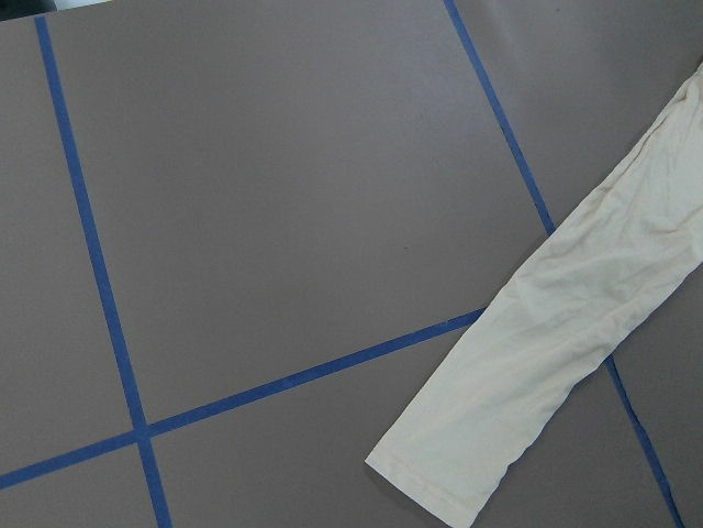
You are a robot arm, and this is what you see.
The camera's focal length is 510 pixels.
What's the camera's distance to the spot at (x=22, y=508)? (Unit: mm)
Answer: 372
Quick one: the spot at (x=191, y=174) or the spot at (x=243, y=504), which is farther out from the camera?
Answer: spot at (x=191, y=174)
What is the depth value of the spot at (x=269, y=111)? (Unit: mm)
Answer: 480
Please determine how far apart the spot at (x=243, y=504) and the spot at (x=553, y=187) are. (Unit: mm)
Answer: 398
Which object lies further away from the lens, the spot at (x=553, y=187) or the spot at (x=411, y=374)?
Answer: spot at (x=553, y=187)
